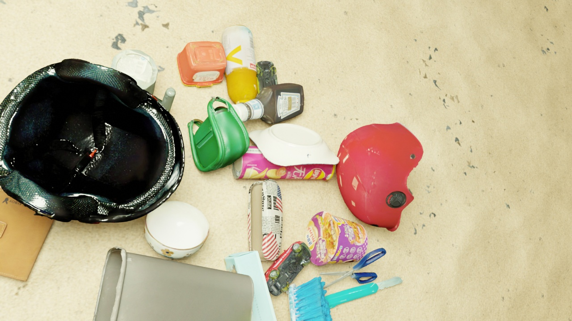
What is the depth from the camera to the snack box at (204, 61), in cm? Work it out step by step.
Edges: (177, 63), (226, 63)
Actual size across the view ≈ 10.1 cm
Size in the image = 226 - 177 = 49 px
Focal length ≈ 410 px
Depth = focal length * actual size / size in the image = 410 * 10.1 / 49 = 84.5 cm
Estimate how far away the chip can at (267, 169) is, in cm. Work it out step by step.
Edges: (232, 164), (335, 166)
Actual size across the view ≈ 21.7 cm
Size in the image = sqrt((335 - 232)^2 + (166 - 164)^2) = 103 px
Depth = focal length * actual size / size in the image = 410 * 21.7 / 103 = 86.4 cm
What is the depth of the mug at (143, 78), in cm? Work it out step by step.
Edges: (114, 55), (173, 100)
Actual size across the view ≈ 13.8 cm
Size in the image = sqrt((173 - 114)^2 + (100 - 55)^2) = 74 px
Depth = focal length * actual size / size in the image = 410 * 13.8 / 74 = 76.5 cm
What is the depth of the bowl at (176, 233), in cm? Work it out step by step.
Edges: (144, 229), (209, 229)
Actual size across the view ≈ 11.6 cm
Size in the image = 209 - 144 = 65 px
Depth = focal length * actual size / size in the image = 410 * 11.6 / 65 = 73.2 cm
